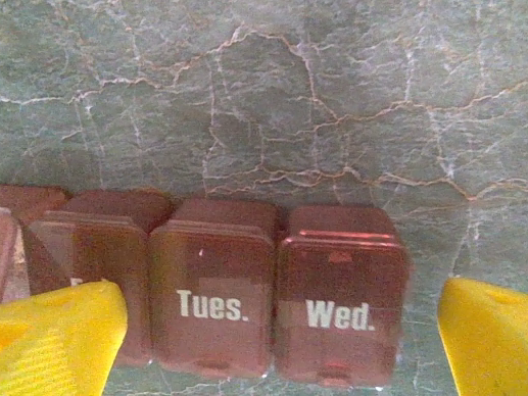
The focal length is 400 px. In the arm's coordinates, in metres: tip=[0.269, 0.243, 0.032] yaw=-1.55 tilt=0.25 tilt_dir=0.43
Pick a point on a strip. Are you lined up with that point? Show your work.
Strip: at (278, 340)
Going straight down, the gripper lands at: (278, 297)
Error right in the image ~ 0.001 m
Error up in the image ~ -0.008 m
Image right, in the arm's axes = (cos(yaw), sin(yaw)) = (cos(-1.55), sin(-1.55)) = (0.021, -1.000)
Image up, in the arm's axes = (-sin(yaw), cos(yaw)) = (1.000, 0.021)
Move = error right * image right + error up * image up = 0.001 * (0.021, -1.000) + (-0.008) * (1.000, 0.021) = (-0.008, -0.001) m
New position = tip + move = (0.269, 0.243) + (-0.008, -0.001) = (0.261, 0.242) m
Length of the move = sqrt((-0.008)**2 + (-0.001)**2) = 0.008 m
Lined up (within 0.02 m)? 0.008 < 0.02, so yes
